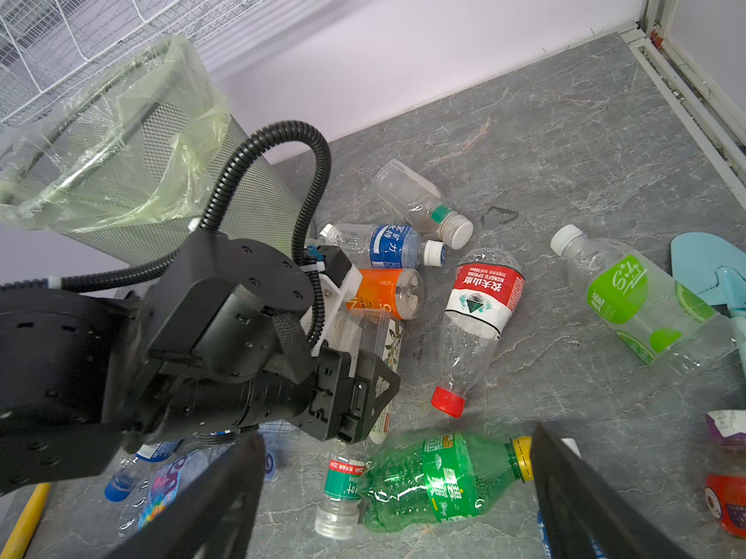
Input: The green bottle seen at <440, 480> vs. the pale blue trowel: which is closer to the gripper fingertips?
Output: the green bottle
Input: Moving 0.9 m along the pointing direction, do the gripper's fingertips overshoot the white-capped bottle seen at <406, 191>? Write 1 for yes and 0 for no.
Output: 1
Input: In this photo, with respect to the white-capped bottle seen at <406, 191>, does the pale blue trowel appear left or right?
Output: right
Input: Picture-wise, does getting the green bottle seen at <440, 480> to the white-capped bottle seen at <406, 191> require moving it down or up?
Output: up
